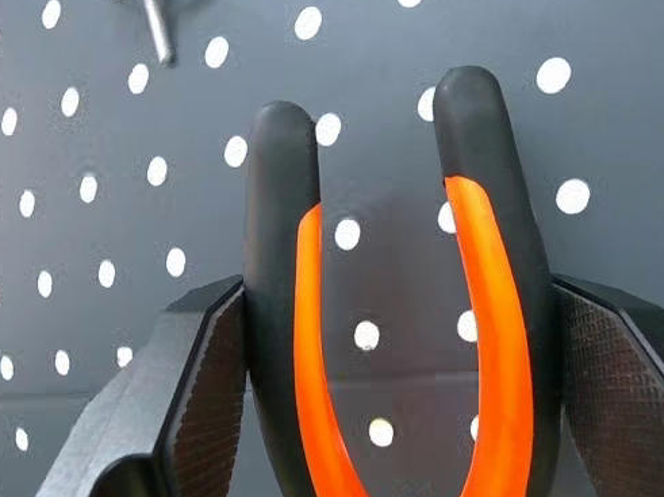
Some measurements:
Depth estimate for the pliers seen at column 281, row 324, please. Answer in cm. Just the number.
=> 8.3
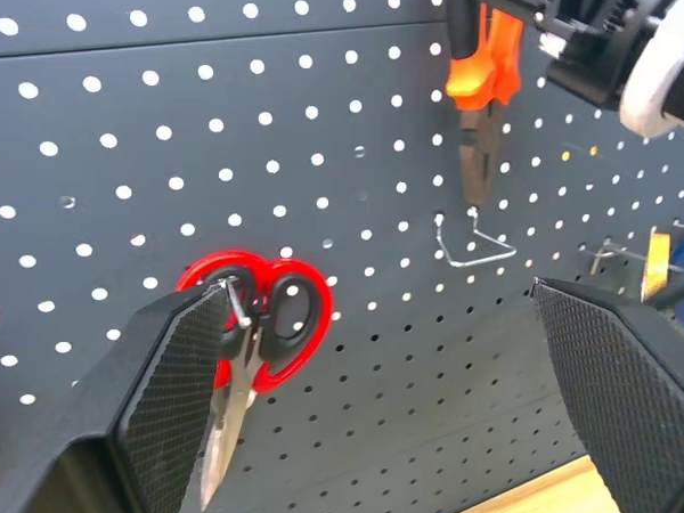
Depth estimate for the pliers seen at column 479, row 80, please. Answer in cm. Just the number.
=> 19.6
